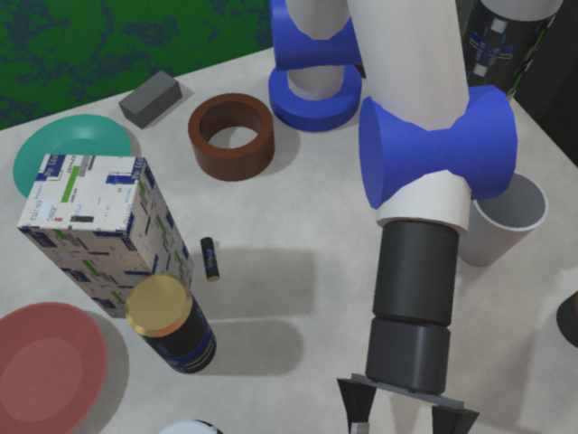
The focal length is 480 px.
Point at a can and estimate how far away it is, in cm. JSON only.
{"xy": [172, 322], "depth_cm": 36.5}
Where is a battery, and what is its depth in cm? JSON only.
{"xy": [209, 259], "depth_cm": 52.5}
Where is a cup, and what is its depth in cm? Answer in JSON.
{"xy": [504, 211], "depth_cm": 50.8}
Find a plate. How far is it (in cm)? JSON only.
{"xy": [49, 368], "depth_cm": 47.9}
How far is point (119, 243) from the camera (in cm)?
35.1
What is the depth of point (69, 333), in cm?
49.2
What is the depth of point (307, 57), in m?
0.54
